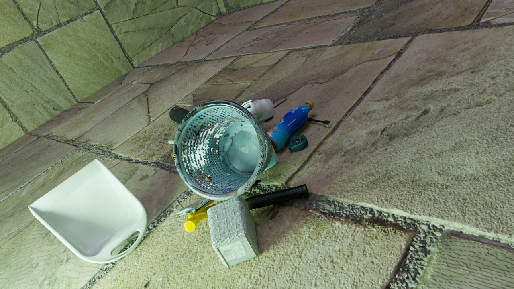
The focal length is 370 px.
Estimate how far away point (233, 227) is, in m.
0.756
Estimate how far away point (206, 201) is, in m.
0.948
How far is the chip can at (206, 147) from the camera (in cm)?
105.7
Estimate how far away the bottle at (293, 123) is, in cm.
113.2
